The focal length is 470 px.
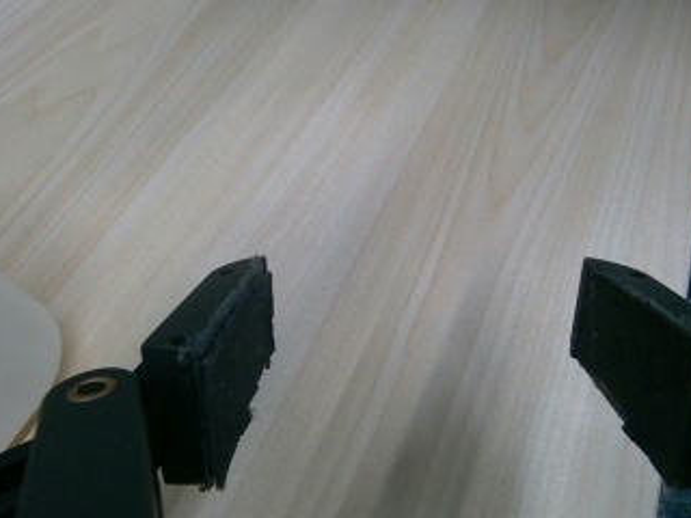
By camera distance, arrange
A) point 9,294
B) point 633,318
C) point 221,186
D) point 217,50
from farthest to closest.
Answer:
point 217,50 → point 221,186 → point 9,294 → point 633,318

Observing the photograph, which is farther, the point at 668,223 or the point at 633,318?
the point at 668,223

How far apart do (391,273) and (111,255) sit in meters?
0.094

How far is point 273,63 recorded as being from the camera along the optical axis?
20.1cm

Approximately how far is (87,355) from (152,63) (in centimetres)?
12.5

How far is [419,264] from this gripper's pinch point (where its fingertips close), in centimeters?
4.6

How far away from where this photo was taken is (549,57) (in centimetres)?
19.8

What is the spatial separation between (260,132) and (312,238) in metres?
0.052

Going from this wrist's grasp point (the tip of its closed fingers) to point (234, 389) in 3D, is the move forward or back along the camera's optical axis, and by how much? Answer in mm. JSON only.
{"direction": "back", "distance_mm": 33}

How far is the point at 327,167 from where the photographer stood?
17.6 cm

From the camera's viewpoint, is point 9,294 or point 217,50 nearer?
point 9,294

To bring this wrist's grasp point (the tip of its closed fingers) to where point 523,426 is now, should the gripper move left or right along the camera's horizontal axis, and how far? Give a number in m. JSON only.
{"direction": "right", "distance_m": 0.034}

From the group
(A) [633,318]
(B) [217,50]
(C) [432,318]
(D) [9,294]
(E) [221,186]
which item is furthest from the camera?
(B) [217,50]

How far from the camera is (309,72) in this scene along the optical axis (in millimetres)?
198

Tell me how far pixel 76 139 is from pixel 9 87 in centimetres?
4.3

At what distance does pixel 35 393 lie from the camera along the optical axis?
5.25 inches

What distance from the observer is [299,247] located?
0.162 meters

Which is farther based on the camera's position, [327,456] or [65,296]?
[65,296]

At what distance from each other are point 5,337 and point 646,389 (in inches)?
5.44

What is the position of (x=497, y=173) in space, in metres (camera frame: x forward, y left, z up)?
(0.172, -0.058, 0.032)

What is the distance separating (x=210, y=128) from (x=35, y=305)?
87 millimetres

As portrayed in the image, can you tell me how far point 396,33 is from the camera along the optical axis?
208 millimetres

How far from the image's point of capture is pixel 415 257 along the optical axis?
158 millimetres

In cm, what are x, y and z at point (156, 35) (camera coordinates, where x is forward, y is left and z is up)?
(21.1, 8.2, 9.8)

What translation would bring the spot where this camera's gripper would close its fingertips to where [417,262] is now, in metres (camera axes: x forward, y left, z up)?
(0.045, -0.006, 0.006)

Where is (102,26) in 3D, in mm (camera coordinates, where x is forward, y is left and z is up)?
(215, 106, 102)

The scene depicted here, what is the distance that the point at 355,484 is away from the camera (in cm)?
12.9
